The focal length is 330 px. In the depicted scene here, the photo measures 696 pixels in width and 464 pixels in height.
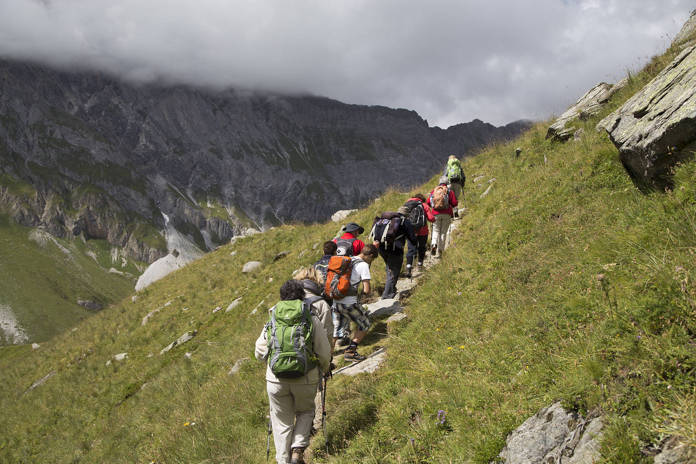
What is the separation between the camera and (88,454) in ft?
28.6

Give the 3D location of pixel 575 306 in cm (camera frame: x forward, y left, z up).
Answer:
(404, -275, -90)

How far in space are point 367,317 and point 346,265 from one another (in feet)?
3.93

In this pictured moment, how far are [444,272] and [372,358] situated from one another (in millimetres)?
2611

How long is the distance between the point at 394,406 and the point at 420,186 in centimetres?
1479

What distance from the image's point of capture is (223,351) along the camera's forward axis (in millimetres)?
10445

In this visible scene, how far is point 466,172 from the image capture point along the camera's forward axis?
1691cm

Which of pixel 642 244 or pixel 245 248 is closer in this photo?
pixel 642 244

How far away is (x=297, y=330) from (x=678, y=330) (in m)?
3.60

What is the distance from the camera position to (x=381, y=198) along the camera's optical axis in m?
17.7

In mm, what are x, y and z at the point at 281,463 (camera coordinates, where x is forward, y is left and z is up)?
(4156, 827, -2875)

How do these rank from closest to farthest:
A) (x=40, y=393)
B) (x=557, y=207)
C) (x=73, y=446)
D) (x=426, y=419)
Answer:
(x=426, y=419)
(x=557, y=207)
(x=73, y=446)
(x=40, y=393)

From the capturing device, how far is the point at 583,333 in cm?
349

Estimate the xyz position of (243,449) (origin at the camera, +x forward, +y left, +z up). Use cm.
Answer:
(509, 160, -331)

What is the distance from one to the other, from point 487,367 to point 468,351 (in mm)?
497

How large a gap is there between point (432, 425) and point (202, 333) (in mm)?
11697

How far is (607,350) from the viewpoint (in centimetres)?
302

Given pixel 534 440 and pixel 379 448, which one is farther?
pixel 379 448

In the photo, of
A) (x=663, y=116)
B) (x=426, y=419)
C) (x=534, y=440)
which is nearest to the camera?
(x=534, y=440)

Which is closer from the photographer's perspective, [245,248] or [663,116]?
[663,116]

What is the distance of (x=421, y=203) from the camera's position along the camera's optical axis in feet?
30.4

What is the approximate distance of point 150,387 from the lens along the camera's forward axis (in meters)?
10.4

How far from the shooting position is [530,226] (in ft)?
24.3
